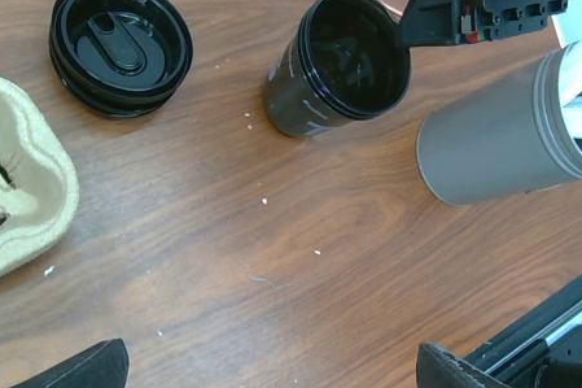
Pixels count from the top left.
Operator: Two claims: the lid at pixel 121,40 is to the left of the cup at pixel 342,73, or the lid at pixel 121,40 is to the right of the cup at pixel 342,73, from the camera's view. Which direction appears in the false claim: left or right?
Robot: right
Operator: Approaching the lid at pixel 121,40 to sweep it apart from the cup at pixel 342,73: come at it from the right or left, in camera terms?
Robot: right
